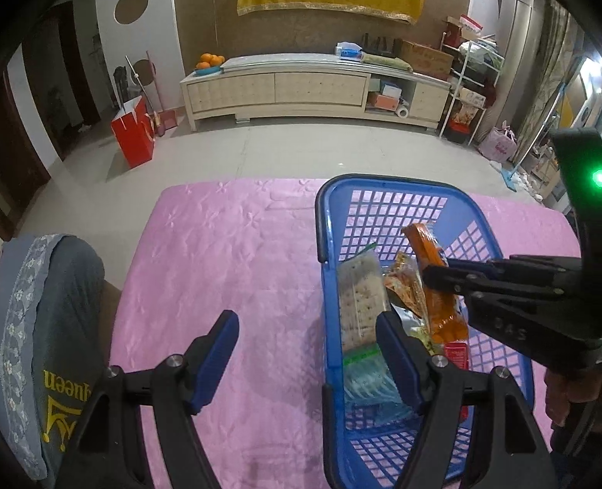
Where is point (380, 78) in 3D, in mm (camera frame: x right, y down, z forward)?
(485, -1042, 1144)

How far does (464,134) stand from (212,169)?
1.712 metres

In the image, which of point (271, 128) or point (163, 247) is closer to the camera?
point (163, 247)

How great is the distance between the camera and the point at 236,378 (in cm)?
21.8

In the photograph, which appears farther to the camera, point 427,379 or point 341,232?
point 341,232

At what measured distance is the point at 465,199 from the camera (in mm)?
207

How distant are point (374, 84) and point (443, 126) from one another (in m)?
0.584

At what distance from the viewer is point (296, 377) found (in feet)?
0.726

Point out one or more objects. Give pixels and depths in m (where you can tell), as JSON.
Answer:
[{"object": "orange-yellow bag", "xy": [402, 285], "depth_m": 0.232}, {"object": "blue plastic basket", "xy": [329, 223], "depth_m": 0.180}, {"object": "long cream cabinet", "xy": [302, 88], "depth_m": 1.174}, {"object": "clear cracker pack", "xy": [360, 296]}, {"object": "light blue pack", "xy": [364, 385], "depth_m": 0.176}, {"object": "red paper bag", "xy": [135, 131], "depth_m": 0.978}]

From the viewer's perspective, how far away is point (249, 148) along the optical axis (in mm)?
1183

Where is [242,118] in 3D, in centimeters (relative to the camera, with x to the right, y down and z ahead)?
(-36.9, -79.7, 131.7)

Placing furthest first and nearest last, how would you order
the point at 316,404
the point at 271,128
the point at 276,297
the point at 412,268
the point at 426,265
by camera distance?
the point at 271,128
the point at 276,297
the point at 412,268
the point at 316,404
the point at 426,265

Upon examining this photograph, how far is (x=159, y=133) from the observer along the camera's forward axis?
1328 millimetres

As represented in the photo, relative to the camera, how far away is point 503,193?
1113 millimetres

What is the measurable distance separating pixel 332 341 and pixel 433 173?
1310 millimetres

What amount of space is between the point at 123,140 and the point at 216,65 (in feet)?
2.280

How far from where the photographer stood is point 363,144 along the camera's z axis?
1.233 meters

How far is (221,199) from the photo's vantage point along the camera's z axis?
0.365 metres
